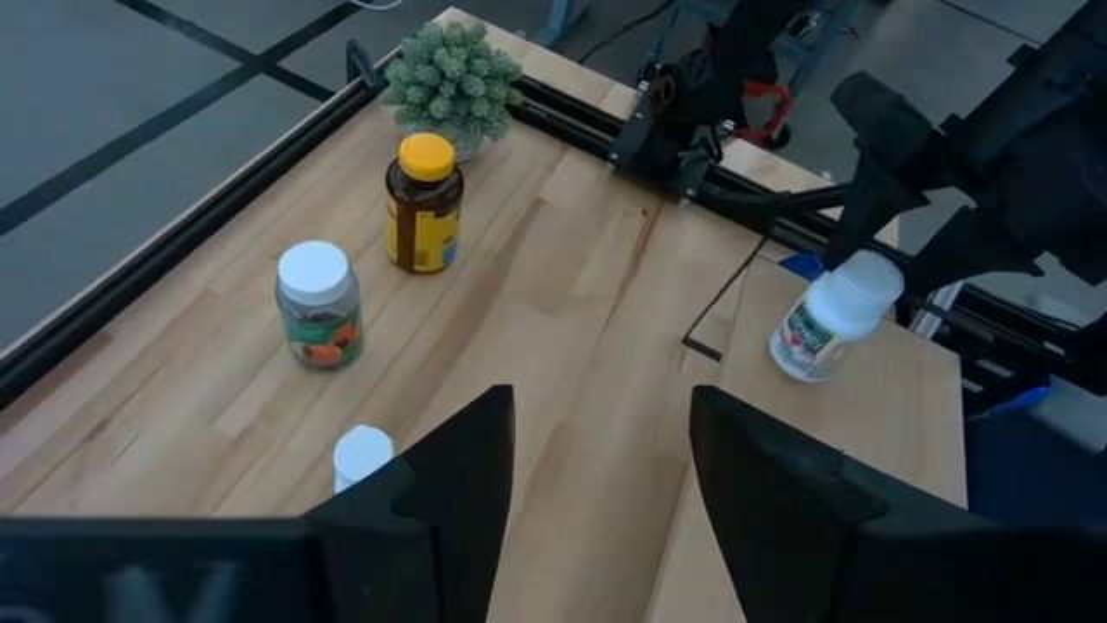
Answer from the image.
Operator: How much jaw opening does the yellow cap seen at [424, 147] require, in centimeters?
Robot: 4.7 cm.
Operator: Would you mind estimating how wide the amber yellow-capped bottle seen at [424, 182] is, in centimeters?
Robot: 6.6 cm.
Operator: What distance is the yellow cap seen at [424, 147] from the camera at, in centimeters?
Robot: 49.3 cm.
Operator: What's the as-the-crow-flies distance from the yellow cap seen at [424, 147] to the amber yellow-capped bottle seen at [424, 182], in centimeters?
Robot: 3.0 cm.
